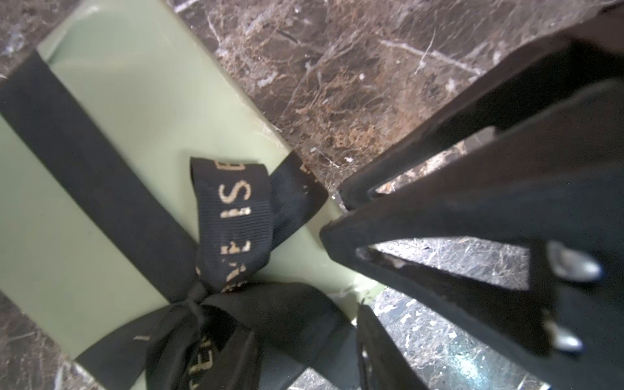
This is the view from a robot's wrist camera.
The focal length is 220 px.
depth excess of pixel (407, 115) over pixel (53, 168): 75 mm
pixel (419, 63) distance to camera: 162 mm
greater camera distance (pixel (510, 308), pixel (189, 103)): pixel (189, 103)
